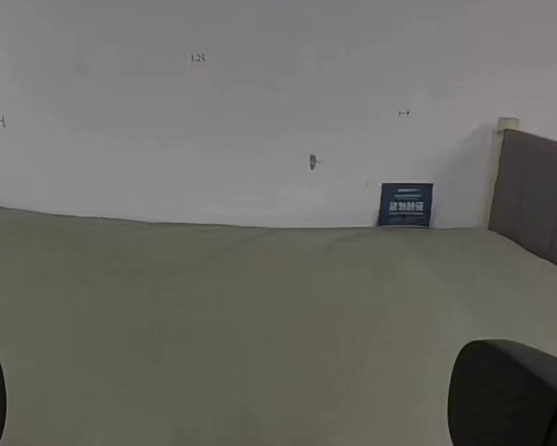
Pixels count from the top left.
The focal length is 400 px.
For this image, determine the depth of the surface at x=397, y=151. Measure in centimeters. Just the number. 115.6
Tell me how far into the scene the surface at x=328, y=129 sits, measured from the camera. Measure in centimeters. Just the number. 111.1
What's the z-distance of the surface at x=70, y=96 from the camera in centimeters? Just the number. 99.9
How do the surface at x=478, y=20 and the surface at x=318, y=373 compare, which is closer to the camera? surface at x=318, y=373
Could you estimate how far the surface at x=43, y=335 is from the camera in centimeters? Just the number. 56.6
